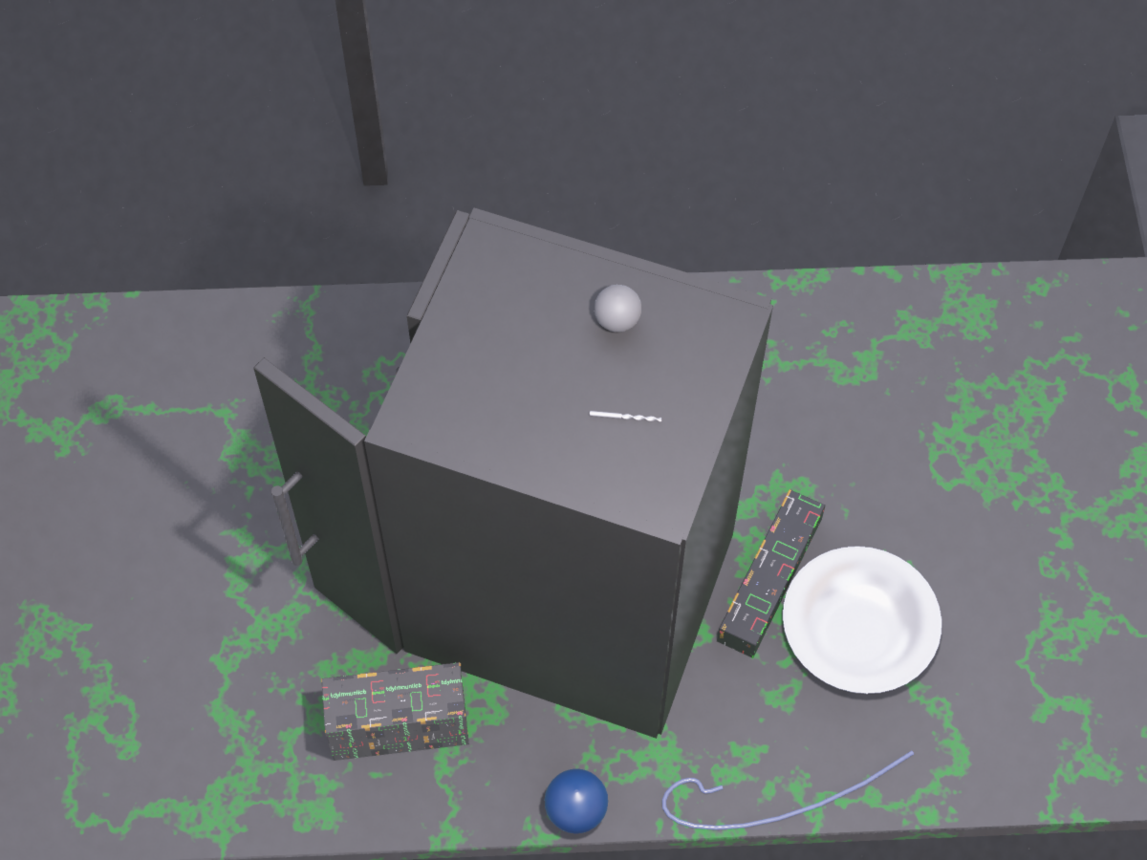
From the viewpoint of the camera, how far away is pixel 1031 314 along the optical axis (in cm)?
238.3

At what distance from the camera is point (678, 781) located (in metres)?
2.10

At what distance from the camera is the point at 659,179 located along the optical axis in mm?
3619

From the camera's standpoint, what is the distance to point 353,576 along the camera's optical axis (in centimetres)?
205.8

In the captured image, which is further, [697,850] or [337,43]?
[337,43]

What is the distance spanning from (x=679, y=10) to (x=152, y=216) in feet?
3.55

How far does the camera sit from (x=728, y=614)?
215.4cm

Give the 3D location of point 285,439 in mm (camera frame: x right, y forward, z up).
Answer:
(-273, 1866, -9)

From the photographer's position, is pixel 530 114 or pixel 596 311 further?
pixel 530 114

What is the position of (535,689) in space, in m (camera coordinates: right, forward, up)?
(-0.041, 2.128, -0.280)

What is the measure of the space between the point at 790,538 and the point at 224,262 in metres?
1.65

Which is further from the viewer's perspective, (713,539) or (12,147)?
(12,147)

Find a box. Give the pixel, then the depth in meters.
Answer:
[395, 711], 2.047 meters

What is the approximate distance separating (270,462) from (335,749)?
1.227 ft

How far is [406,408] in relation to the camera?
1753 mm

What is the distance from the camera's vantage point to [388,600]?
80.45 inches

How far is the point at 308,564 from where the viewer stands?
7.052 ft

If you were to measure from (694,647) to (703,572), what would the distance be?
201 millimetres
